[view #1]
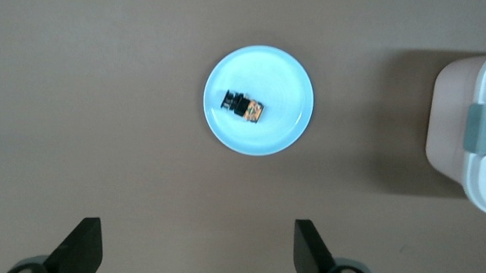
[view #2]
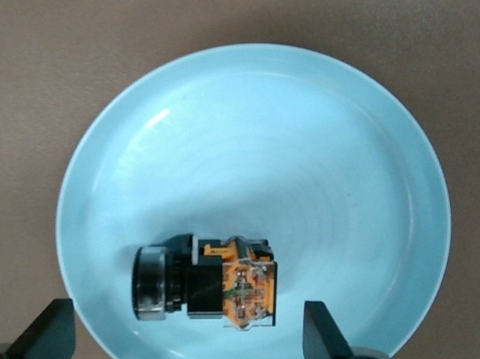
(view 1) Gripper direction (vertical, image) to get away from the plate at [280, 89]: down.
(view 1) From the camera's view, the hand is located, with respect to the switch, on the left.
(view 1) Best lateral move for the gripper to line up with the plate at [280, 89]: right.
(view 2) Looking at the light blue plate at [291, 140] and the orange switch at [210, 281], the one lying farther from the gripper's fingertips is the light blue plate.
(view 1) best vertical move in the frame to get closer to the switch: up
